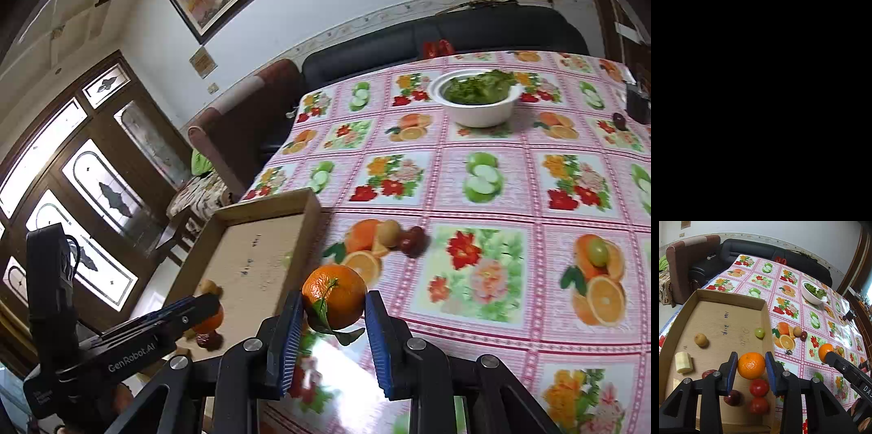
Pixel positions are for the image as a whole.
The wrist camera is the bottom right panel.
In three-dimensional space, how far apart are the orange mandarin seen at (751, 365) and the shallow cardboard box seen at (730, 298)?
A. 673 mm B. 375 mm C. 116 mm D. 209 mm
D
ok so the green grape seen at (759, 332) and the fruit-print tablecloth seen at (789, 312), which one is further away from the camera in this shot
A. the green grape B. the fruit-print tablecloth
B
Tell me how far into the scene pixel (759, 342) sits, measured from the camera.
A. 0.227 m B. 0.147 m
A
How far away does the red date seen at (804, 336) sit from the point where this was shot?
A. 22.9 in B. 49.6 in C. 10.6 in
C
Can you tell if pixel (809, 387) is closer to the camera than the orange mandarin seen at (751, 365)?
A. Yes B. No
A
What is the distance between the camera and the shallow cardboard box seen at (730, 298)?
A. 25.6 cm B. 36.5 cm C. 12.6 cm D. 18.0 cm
A
